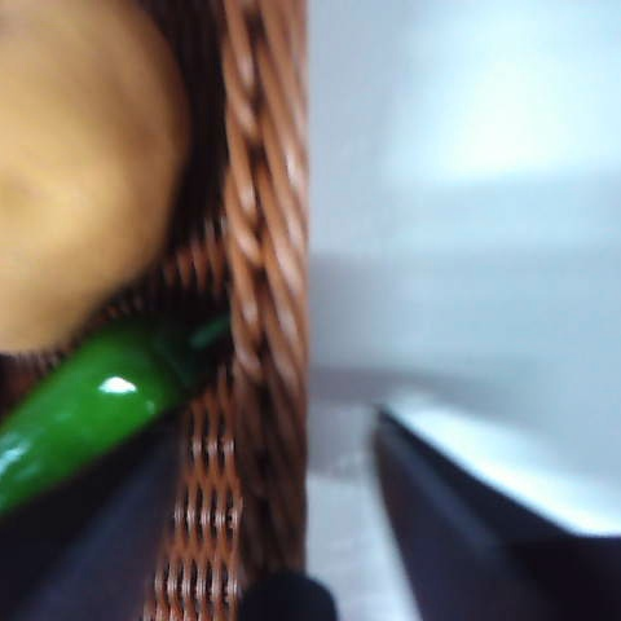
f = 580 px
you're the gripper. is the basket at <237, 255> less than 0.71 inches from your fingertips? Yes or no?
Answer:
no
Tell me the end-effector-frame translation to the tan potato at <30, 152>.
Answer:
left 1.9 inches, then up 2.3 inches, then forward 0.5 inches
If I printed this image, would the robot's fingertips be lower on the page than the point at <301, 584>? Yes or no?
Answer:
no
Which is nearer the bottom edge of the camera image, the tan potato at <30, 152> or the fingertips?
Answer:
the fingertips
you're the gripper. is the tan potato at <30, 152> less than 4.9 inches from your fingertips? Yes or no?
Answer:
yes
